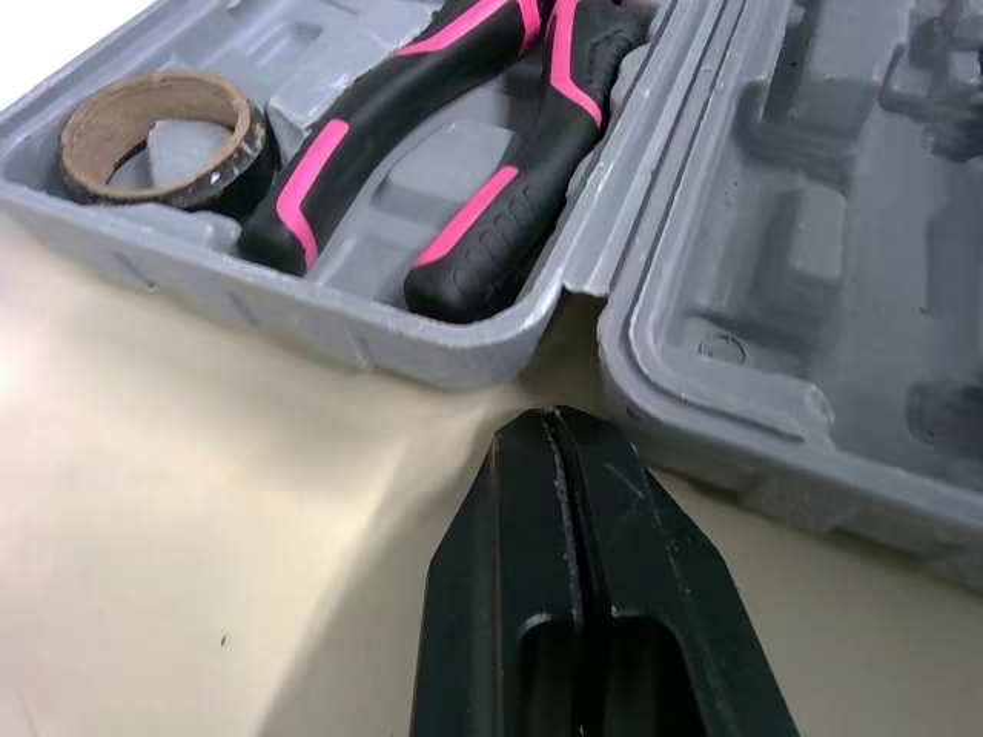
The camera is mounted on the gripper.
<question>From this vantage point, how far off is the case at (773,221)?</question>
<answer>I'd estimate 10.5 centimeters.</answer>
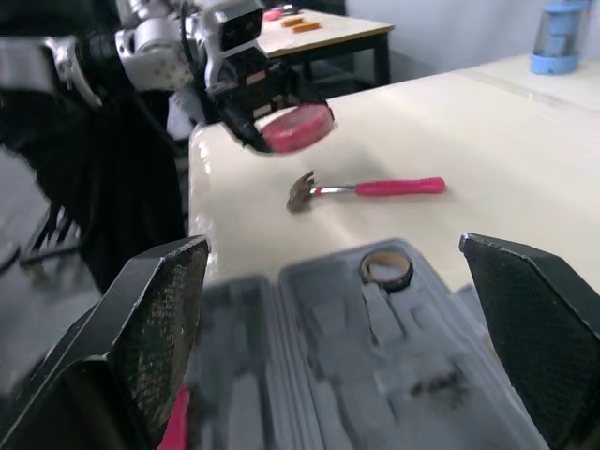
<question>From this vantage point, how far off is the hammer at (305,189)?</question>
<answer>I'd estimate 44.3 centimeters.</answer>
